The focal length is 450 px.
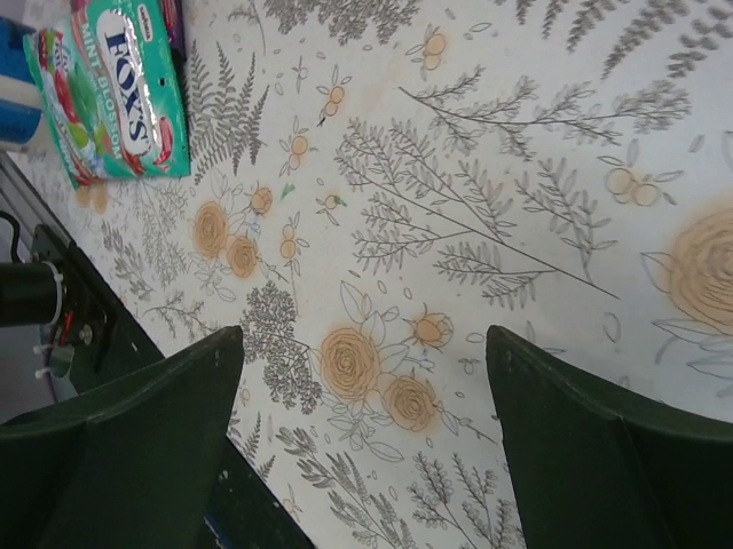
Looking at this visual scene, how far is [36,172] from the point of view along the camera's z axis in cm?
51.3

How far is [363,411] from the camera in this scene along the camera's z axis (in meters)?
0.237

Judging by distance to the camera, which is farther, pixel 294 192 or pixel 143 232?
pixel 143 232

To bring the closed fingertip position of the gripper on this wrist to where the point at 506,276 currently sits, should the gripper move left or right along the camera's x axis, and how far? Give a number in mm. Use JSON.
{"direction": "right", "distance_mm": 61}

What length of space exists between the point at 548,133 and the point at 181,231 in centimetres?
26.4

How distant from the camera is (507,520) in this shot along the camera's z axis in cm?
19.2

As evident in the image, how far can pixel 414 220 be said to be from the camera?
0.217 m

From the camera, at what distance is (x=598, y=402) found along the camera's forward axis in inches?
3.29

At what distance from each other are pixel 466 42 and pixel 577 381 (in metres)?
0.166

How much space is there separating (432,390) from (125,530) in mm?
153

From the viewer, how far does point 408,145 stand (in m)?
0.219

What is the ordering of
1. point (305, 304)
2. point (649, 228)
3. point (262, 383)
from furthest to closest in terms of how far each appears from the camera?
point (262, 383)
point (305, 304)
point (649, 228)

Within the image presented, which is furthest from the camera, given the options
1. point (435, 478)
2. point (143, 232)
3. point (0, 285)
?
point (0, 285)

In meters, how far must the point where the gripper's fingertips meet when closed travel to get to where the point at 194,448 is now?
0.062

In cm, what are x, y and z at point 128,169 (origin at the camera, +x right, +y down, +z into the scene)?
(-18.9, -8.7, 35.5)

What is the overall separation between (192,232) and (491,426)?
24.4cm

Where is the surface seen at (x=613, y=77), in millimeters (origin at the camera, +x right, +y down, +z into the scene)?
(92, -75, 166)

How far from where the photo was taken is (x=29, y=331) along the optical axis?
53.9 cm

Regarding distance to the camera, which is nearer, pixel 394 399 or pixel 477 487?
pixel 477 487

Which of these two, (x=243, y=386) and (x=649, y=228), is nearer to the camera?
(x=649, y=228)

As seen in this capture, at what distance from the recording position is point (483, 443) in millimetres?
198

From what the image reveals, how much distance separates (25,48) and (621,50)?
18.22 inches

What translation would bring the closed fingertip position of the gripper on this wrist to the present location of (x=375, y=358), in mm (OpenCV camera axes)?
(6, 22, 83)

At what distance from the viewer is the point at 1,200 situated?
59.9 centimetres

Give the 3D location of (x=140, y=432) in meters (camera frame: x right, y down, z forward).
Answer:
(-0.042, 0.029, 0.083)

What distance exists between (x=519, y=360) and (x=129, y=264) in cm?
36.3

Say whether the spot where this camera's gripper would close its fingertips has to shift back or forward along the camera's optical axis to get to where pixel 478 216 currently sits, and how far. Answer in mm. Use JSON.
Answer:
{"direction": "forward", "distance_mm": 49}
